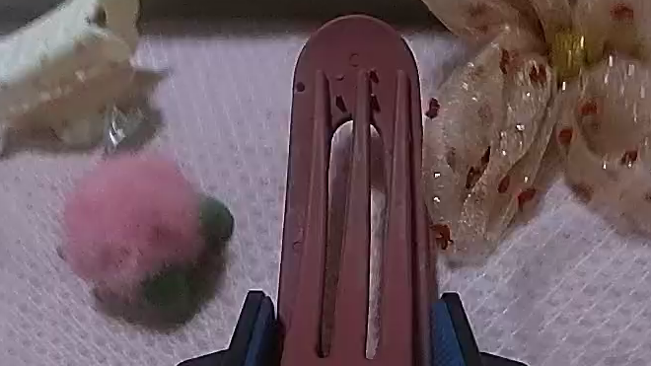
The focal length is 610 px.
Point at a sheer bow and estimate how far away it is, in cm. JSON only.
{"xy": [565, 76], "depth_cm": 14.8}
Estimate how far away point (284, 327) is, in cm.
11.2
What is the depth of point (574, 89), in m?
0.146
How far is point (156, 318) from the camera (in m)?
0.148
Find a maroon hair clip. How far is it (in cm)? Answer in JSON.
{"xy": [351, 244], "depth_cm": 12.2}
